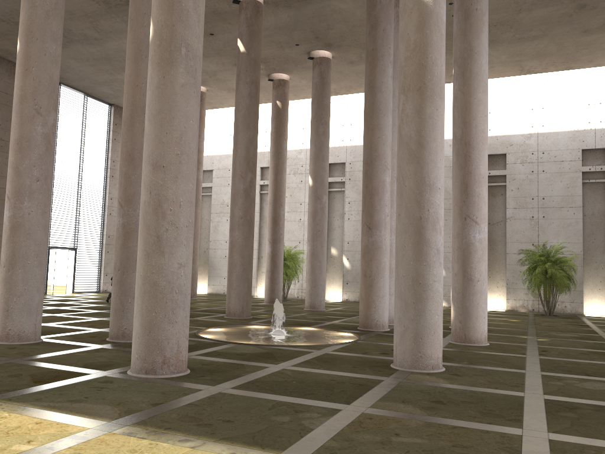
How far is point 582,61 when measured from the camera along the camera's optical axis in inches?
850

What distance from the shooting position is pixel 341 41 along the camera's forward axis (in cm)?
2048

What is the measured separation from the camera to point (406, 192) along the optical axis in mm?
8696

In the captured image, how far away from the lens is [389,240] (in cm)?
1452

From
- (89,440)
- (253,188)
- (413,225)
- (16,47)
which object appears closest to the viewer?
(89,440)

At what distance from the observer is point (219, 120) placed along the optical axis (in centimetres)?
3138

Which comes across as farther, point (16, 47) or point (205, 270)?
point (205, 270)

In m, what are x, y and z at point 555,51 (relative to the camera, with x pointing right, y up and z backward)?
(9.99, 6.95, -20.72)

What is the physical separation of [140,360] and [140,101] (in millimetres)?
5856

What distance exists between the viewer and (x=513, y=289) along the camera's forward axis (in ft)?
79.1

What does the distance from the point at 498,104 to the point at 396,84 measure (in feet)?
35.8

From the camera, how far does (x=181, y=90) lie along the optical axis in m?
7.67

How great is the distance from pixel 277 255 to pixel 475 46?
13485 millimetres

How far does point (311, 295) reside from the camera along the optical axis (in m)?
20.7

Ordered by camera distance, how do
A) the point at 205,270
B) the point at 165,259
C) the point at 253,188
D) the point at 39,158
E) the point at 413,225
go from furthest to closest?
1. the point at 205,270
2. the point at 253,188
3. the point at 39,158
4. the point at 413,225
5. the point at 165,259

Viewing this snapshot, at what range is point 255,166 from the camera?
1687 centimetres

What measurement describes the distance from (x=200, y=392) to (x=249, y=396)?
2.08 feet

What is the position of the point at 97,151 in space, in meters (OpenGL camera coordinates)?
(-11.19, 4.12, -28.65)

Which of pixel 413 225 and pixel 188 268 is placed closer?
pixel 188 268

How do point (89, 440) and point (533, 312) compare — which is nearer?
point (89, 440)

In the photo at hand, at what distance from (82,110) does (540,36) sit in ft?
72.5

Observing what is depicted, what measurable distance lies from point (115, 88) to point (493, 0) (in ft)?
61.0

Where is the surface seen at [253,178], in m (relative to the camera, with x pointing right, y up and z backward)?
(-1.58, 1.54, -16.73)
